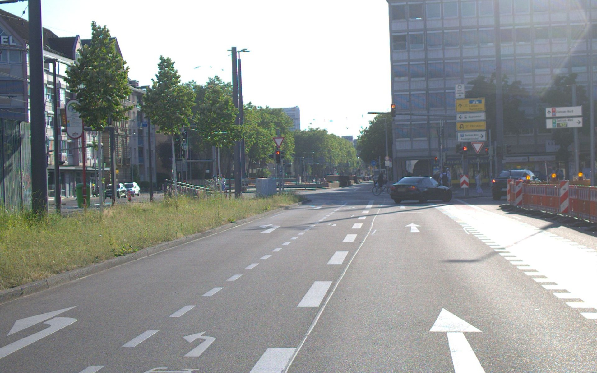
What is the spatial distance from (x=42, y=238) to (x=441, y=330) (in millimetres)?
12206

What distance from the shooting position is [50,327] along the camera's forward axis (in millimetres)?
10972

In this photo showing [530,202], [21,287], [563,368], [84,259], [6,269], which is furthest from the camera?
[530,202]

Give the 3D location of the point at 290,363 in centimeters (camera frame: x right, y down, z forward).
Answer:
(-5, 147, 870)

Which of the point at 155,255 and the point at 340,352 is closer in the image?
the point at 340,352

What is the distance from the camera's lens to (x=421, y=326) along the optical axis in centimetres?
1085

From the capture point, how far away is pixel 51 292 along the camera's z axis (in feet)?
46.3

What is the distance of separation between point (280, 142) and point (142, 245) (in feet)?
156

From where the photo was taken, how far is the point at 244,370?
27.6 ft

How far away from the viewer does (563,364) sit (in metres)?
8.62

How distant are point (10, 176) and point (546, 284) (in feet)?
47.2

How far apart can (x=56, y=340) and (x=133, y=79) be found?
62.3 ft

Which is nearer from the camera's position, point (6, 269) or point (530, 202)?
point (6, 269)

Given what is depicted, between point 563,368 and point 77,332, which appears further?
point 77,332

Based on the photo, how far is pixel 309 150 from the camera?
67941 millimetres

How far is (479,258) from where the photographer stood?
19528mm

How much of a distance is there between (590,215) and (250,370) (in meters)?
25.9

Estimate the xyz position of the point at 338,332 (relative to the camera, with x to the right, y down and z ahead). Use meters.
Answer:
(0.42, 1.48, 10.55)

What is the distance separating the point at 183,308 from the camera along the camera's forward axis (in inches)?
489

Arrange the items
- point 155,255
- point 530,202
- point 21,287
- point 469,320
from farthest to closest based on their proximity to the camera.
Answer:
1. point 530,202
2. point 155,255
3. point 21,287
4. point 469,320

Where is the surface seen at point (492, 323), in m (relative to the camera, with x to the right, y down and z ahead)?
(2.04, 1.45, 11.09)

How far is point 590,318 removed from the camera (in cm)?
1139

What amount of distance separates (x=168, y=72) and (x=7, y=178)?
45.3 ft
